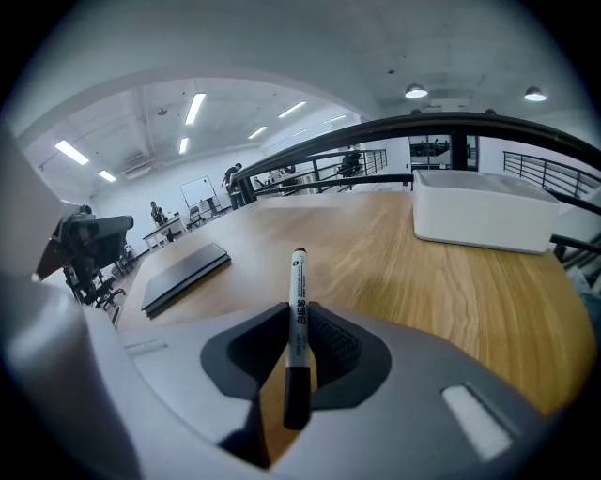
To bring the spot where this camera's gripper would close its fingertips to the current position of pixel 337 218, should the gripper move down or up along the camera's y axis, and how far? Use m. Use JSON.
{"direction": "up", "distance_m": 0.089}

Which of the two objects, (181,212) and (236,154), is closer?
(181,212)

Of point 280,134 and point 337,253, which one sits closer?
point 337,253

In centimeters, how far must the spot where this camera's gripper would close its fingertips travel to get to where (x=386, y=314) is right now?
9.5

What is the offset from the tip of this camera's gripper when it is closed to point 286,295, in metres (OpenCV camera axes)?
(-0.011, 0.027, 0.065)

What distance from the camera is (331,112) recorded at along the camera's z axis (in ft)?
13.764

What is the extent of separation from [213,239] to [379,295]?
505 mm

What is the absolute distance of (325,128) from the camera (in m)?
4.653

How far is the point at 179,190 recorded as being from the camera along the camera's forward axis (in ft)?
14.138

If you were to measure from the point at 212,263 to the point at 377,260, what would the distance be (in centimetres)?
30.5

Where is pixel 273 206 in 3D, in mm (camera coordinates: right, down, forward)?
(-127, -125, 651)

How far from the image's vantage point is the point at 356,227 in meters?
0.285

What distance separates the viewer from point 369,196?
17.55 inches

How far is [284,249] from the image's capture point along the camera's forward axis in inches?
10.90

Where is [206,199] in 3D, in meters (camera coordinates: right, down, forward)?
(-3.862, -1.397, 5.087)

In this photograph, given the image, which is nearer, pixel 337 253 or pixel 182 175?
pixel 337 253

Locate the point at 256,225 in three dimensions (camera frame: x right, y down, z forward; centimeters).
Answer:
(-14.6, -2.6, 46.0)

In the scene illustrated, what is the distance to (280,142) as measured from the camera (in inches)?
217.67

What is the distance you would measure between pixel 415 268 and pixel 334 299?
112mm

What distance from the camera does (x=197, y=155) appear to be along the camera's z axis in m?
4.542

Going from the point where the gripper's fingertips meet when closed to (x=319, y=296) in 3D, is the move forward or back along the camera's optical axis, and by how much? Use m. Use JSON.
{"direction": "forward", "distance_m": 0.052}

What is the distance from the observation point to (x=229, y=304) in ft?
0.577

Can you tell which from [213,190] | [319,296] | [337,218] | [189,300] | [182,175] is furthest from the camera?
[213,190]

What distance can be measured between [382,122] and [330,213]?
433mm

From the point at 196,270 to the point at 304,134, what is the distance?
630.9cm

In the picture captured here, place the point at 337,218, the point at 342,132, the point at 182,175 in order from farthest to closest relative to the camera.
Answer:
the point at 182,175
the point at 342,132
the point at 337,218

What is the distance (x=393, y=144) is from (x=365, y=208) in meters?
7.669
